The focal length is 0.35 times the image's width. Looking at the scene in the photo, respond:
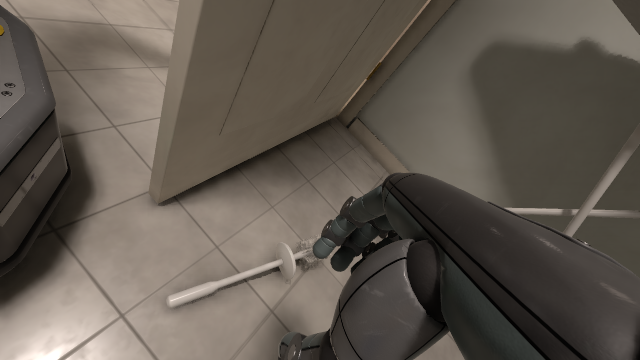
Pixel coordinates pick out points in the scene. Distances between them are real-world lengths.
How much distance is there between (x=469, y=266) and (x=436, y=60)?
1113mm

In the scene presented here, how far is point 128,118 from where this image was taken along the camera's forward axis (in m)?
0.645

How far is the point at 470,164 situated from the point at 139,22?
1402mm

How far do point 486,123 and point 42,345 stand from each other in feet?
4.325

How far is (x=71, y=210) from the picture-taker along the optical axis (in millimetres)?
473

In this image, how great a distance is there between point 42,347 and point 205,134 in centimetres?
40.5

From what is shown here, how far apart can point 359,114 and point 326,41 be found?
0.699 meters

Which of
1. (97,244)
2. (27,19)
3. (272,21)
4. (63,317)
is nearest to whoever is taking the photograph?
(272,21)

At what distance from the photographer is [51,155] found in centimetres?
35.9

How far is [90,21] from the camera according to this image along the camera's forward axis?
0.758 metres

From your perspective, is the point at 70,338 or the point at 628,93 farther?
the point at 628,93

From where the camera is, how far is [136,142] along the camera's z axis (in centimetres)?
62.0

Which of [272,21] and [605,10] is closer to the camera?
[272,21]

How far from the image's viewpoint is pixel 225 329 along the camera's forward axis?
1.639 ft

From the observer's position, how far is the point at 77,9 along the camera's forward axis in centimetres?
75.7

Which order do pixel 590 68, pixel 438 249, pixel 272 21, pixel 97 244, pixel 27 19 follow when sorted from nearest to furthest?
1. pixel 438 249
2. pixel 272 21
3. pixel 97 244
4. pixel 27 19
5. pixel 590 68

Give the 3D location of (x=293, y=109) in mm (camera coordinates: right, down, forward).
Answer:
(-79, -209, 721)

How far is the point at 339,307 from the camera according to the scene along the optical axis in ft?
0.318

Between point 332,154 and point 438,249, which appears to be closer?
point 438,249

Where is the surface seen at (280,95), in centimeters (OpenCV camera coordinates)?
(-9.5, -20.2, 58.3)

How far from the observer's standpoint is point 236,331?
508 millimetres

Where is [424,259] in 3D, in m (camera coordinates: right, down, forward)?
(0.034, 0.026, 0.079)

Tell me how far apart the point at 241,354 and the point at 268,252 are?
224mm
